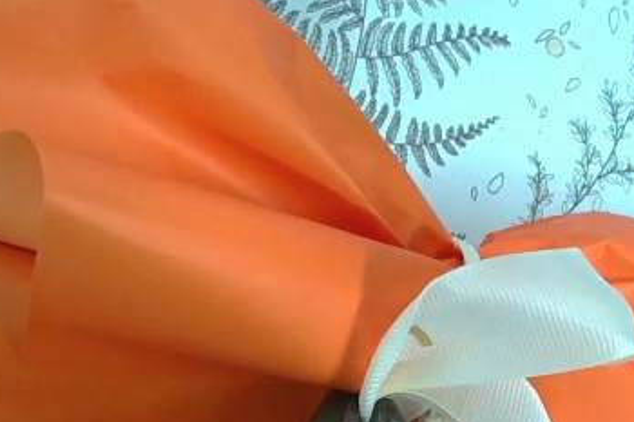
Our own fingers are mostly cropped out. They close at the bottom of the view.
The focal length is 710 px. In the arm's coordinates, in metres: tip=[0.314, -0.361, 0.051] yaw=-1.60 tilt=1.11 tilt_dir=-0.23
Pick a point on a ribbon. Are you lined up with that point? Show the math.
Ribbon: pixel (509, 328)
Spot straight below the gripper: (363, 407)
Gap right in the image ≈ 0.014 m
Gap up in the image ≈ 0.011 m
Image right, in the arm's axes = (cos(yaw), sin(yaw)) = (cos(-1.60), sin(-1.60)) = (-0.029, -1.000)
Image up, in the arm's axes = (-sin(yaw), cos(yaw)) = (1.000, -0.029)
Move = gap right * image right + gap up * image up = 0.014 * (-0.029, -1.000) + 0.011 * (1.000, -0.029) = (0.011, -0.014) m
New position = tip + move = (0.314, -0.361) + (0.011, -0.014) = (0.325, -0.375) m
Length of the move = sqrt(0.011^2 + (-0.014)^2) = 0.018 m
Lined up (within 0.02 m)? 0.018 < 0.02, so yes
